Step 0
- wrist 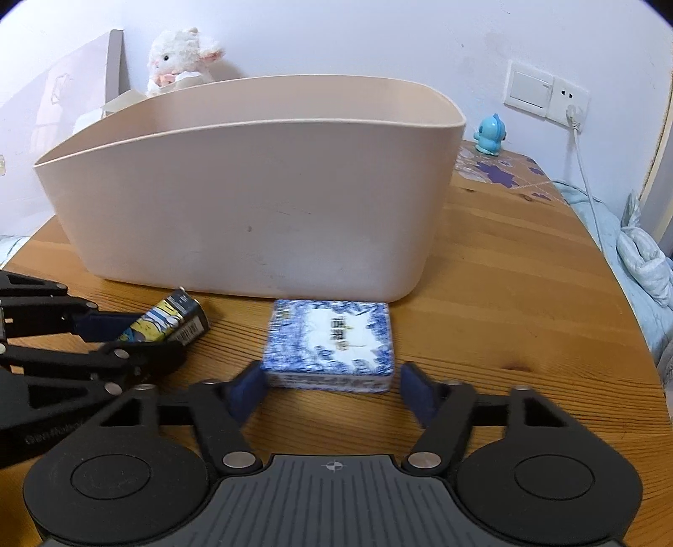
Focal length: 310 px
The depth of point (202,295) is 8.0 inches.
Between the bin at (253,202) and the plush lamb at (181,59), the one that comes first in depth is the bin.
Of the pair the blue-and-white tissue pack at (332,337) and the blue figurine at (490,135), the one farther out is the blue figurine.
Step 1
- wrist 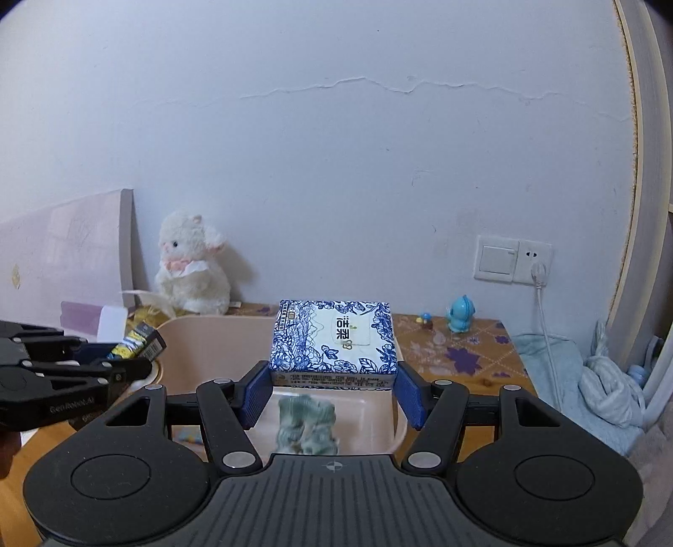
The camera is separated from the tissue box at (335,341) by 5.5 inches.
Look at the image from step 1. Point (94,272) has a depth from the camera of 25.4 inches.
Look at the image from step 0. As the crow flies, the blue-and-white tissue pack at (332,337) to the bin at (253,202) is 3.0 inches.
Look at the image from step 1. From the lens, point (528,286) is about 22.2 inches away.
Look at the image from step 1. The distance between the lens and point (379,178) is 21.2 inches.
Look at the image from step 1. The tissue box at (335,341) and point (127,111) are 31.5 inches apart.
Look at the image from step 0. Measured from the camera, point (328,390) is 6.2 inches away.
